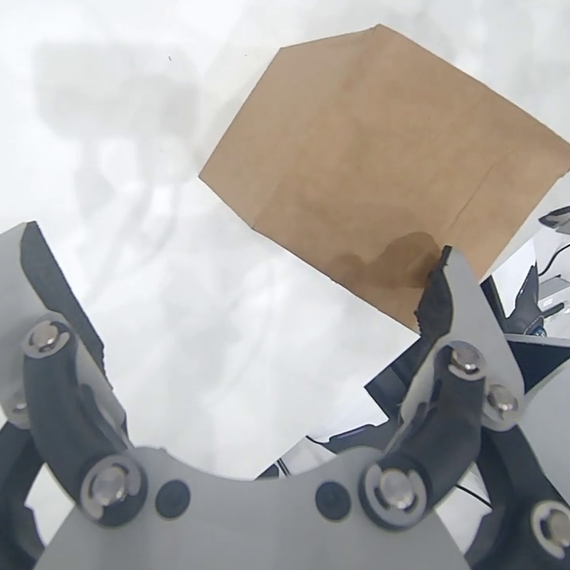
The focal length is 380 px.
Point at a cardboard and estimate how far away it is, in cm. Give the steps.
Position in the image: (363, 153)
Endpoints: (319, 270), (452, 66)
Size in pixels = √((452 − 319)² + (270 − 66)²) = 244 px
Real size ≈ 7.7 cm
Distance from the camera = focal length × real size / size in pixels = 380 × 7.7 / 244 = 12.0 cm
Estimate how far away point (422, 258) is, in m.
0.12
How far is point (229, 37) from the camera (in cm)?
17.8
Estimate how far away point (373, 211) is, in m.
0.12
